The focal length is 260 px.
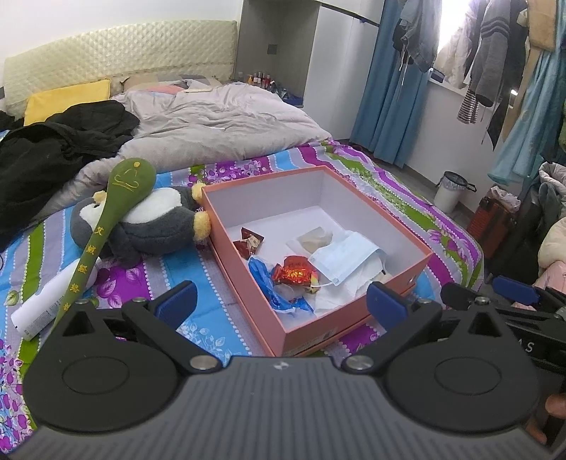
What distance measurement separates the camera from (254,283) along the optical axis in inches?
12.98

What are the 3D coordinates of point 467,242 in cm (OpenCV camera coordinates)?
(55.5, 6.1, 65.4)

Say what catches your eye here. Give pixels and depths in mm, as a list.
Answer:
- plush penguin (149,222): 431 mm
- green massage stick (116,198): 420 mm
- bed (212,318): 404 mm
- pink box (353,318): 367 mm

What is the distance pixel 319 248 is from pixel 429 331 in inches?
16.96

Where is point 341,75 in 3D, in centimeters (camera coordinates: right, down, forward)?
(49.9, -124.4, 195.5)

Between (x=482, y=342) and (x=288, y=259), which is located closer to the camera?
(x=482, y=342)

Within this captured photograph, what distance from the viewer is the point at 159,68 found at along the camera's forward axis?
149.4 centimetres

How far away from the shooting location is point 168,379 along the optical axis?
50 mm

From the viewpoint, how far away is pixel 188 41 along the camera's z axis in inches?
58.56

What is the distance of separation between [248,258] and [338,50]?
6.515 feet

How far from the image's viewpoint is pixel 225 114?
100.6cm

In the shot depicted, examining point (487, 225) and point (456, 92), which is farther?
point (456, 92)

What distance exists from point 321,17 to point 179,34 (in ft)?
3.379

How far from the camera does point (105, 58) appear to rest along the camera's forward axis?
1214mm

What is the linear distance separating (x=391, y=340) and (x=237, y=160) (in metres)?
0.774

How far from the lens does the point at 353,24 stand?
1657 millimetres

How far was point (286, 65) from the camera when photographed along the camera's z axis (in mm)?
1923
